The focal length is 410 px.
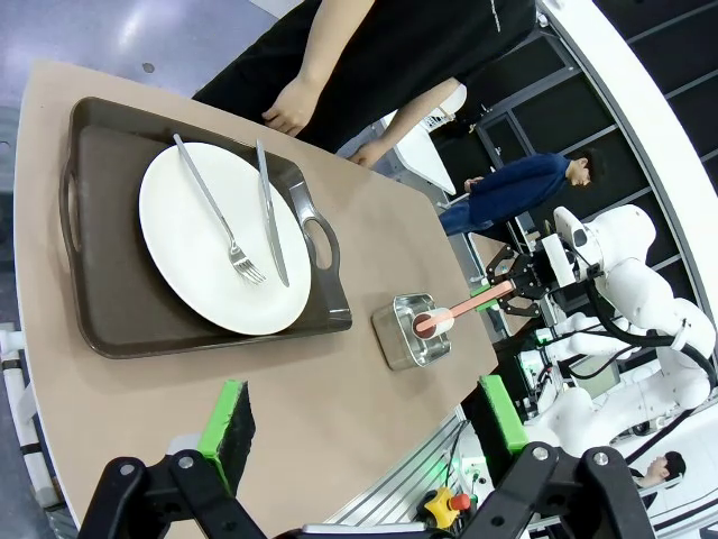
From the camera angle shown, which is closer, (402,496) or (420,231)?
(402,496)

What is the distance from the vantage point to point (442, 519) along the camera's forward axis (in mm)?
765

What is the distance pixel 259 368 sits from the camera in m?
0.44

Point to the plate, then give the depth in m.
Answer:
[219, 253], 0.445 m

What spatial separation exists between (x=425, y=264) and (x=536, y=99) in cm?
404.6

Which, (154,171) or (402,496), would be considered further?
(402,496)

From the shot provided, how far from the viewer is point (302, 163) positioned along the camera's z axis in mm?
717

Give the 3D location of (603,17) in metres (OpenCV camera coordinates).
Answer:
(2.726, -2.875, 3.276)

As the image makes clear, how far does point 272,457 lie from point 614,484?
38.7 centimetres

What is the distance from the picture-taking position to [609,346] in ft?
6.67

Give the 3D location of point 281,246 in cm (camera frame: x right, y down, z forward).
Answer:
(-10.3, -4.0, 54.1)

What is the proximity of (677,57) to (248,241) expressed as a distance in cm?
482.6

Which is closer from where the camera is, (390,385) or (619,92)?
(390,385)

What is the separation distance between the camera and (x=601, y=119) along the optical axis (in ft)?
11.95

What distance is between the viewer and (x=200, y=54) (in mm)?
1987

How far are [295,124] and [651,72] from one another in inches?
174.56

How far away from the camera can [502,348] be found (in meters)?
2.05

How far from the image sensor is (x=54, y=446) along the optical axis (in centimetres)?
22.8
